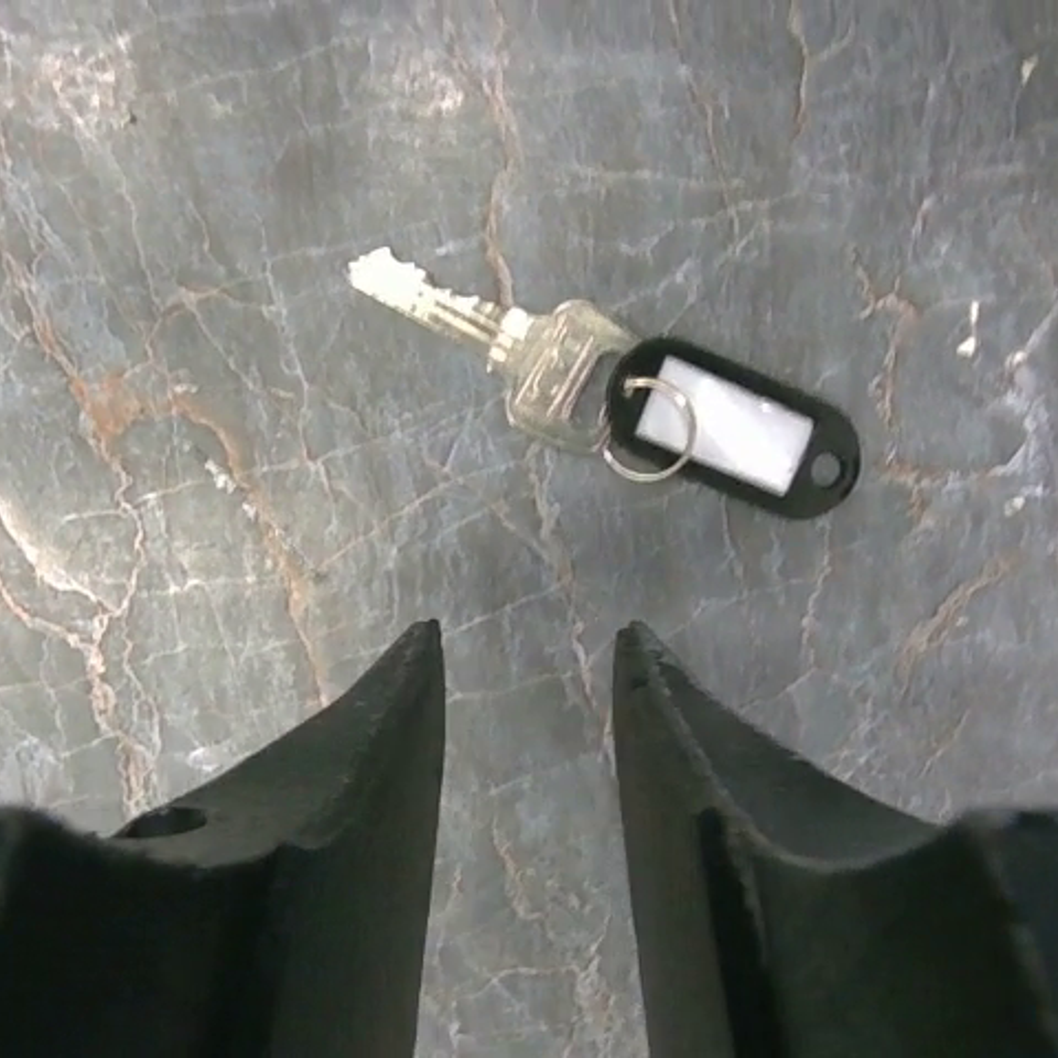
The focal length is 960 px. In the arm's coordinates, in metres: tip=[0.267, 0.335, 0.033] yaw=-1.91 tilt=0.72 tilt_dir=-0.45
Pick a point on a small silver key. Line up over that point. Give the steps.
Small silver key: at (545, 351)
Going straight down, the gripper lands at: (516, 600)
Gap right in the picture ≈ 0.006 m
Gap up in the picture ≈ 0.044 m
Picture right, in the arm's axes = (cos(yaw), sin(yaw)) = (cos(-1.91), sin(-1.91)) = (-0.333, -0.943)
Picture up, in the arm's axes = (-sin(yaw), cos(yaw)) = (0.943, -0.333)
Move = gap right × picture right + gap up × picture up = 0.006 × (-0.333, -0.943) + 0.044 × (0.943, -0.333) = (0.039, -0.020) m
Target = tip + move = (0.267, 0.335) + (0.039, -0.020) = (0.306, 0.315) m
Length of the move = √(0.039² + (-0.020)²) = 0.044 m
Lined up already (within 0.02 m)? 0.044 ≥ 0.02, so no
